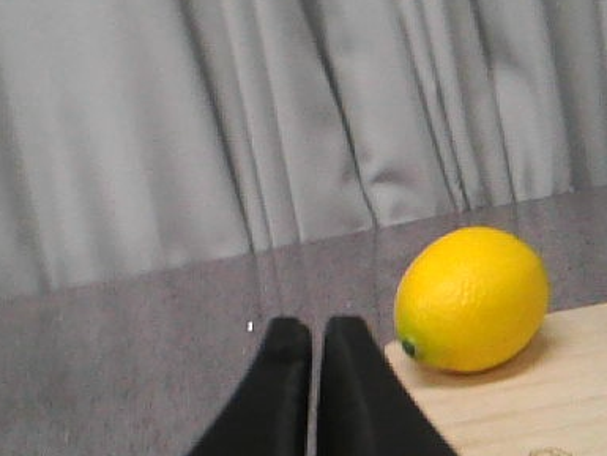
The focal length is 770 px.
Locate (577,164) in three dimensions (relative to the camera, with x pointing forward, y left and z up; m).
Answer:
(0.795, -0.282, 0.065)

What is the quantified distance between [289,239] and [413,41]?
0.22m

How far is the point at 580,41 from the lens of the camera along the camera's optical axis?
765mm

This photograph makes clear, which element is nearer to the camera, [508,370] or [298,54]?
[508,370]

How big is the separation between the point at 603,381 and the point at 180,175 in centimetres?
45.9

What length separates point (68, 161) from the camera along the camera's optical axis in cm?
73.5

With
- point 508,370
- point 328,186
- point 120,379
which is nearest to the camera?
point 508,370

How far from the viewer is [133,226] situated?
743 millimetres

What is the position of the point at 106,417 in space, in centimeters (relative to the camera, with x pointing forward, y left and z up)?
(46.3, 11.3, -10.7)

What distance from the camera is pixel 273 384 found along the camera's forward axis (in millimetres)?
92

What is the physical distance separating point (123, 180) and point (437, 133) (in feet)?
0.99

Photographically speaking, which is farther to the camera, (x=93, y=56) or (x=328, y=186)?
(x=328, y=186)

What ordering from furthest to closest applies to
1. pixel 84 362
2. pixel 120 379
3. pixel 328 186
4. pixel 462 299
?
pixel 328 186
pixel 84 362
pixel 120 379
pixel 462 299

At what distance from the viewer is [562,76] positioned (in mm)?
765

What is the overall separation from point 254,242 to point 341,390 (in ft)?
2.21

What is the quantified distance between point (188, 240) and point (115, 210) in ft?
0.24

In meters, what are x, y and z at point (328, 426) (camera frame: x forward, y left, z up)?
(0.098, -0.003, -0.024)

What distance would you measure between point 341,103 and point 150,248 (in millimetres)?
231

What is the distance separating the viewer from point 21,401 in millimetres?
505

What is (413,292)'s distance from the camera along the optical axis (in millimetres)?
381

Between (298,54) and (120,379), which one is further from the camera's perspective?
(298,54)

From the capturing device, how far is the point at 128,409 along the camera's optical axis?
470 millimetres

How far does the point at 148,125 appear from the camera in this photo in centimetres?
71.3
